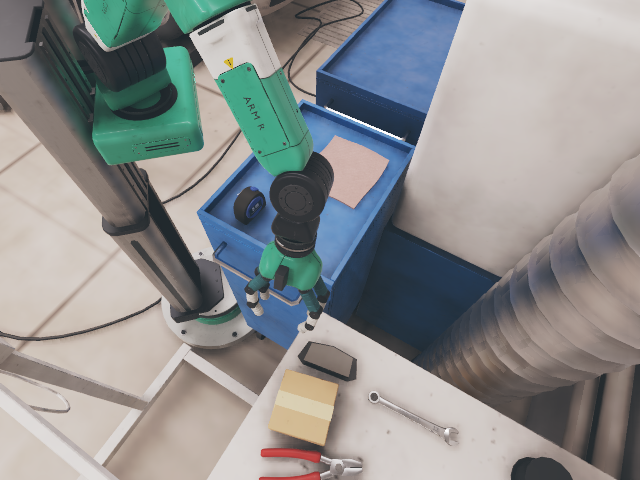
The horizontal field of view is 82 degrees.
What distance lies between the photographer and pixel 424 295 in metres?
1.200

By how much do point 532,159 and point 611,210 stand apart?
273mm

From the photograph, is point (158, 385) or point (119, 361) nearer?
point (158, 385)

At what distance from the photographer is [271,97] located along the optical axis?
15.30 inches

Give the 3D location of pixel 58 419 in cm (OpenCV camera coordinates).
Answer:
(-99.7, 68.4, 140.8)

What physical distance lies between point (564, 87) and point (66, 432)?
71.83 inches

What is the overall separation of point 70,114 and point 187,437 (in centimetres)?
120.5

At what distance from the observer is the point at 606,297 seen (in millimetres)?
439

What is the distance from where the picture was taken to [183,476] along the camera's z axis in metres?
1.327

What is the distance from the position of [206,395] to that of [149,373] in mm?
257

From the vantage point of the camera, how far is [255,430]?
0.654m

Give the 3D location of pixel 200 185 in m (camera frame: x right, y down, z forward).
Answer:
(-0.648, -0.295, 2.001)

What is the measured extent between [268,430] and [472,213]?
614 mm

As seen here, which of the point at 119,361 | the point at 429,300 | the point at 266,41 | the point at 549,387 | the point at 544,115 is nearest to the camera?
the point at 266,41

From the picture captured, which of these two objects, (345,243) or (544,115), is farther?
(345,243)

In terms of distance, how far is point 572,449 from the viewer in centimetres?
101.2

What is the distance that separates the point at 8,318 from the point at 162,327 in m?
0.669

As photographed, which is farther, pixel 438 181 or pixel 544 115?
pixel 438 181

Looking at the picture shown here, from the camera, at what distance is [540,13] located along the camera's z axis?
1.621 ft

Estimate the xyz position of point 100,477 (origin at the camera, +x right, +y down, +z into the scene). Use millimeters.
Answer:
(-334, 362, 563)

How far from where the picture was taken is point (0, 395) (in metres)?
0.617

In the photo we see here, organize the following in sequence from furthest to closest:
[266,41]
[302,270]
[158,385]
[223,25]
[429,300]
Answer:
1. [158,385]
2. [429,300]
3. [302,270]
4. [266,41]
5. [223,25]

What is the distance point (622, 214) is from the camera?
399mm
